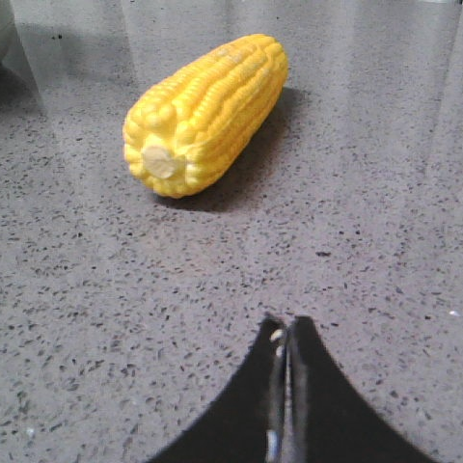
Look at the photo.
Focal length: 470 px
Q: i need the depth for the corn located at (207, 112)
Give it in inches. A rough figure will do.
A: 8
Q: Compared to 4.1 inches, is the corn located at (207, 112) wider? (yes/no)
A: No.
